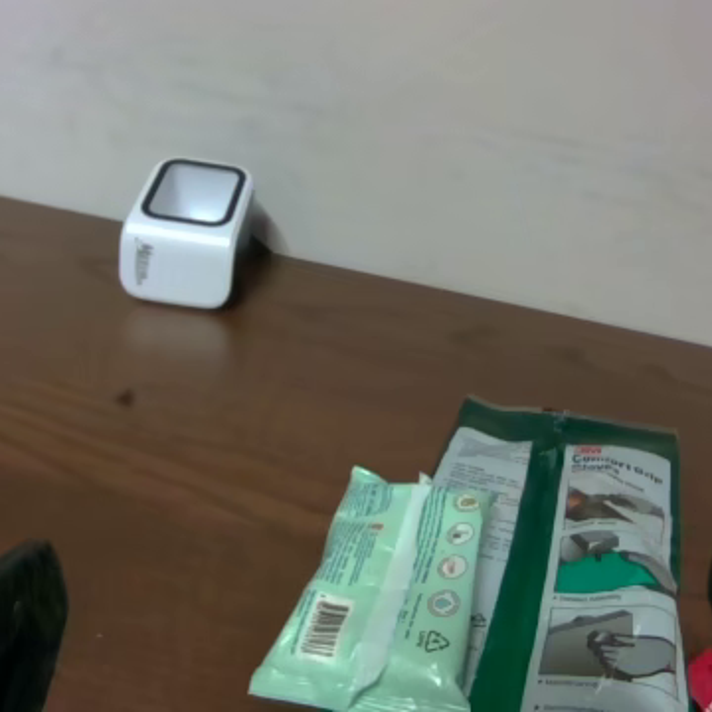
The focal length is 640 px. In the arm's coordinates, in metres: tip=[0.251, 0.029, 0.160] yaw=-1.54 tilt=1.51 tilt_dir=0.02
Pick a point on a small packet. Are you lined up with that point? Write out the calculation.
Small packet: pixel (368, 653)
Spot straight below the gripper: below the image
Gap right in the image ≈ 0.017 m
Gap up in the image ≈ 0.096 m
Image right, in the arm's axes = (cos(yaw), sin(yaw)) = (cos(-1.54), sin(-1.54)) = (0.031, -1.000)
Image up, in the arm's axes = (-sin(yaw), cos(yaw)) = (1.000, 0.031)
Move = gap right × image right + gap up × image up = 0.017 × (0.031, -1.000) + 0.096 × (1.000, 0.031) = (0.097, -0.014) m
New position = tip + move = (0.251, 0.029) + (0.097, -0.014) = (0.348, 0.015) m
Distance to move = √(0.097² + (-0.014)²) = 0.098 m
Lined up (within 0.02 m)? 0.098 ≥ 0.02, so no
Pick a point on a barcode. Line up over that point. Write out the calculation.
Barcode: pixel (329, 616)
Spot straight below the gripper: below the image
Gap right in the image ≈ 0.001 m
Gap up in the image ≈ 0.114 m
Image right, in the arm's axes = (cos(yaw), sin(yaw)) = (cos(-1.54), sin(-1.54)) = (0.031, -1.000)
Image up, in the arm's axes = (-sin(yaw), cos(yaw)) = (1.000, 0.031)
Move = gap right × image right + gap up × image up = 0.001 × (0.031, -1.000) + 0.114 × (1.000, 0.031) = (0.114, 0.003) m
New position = tip + move = (0.251, 0.029) + (0.114, 0.003) = (0.365, 0.032) m
Distance to move = √(0.114² + 0.003²) = 0.114 m
Lined up before moving (within 0.02 m)? 0.114 ≥ 0.02, so no
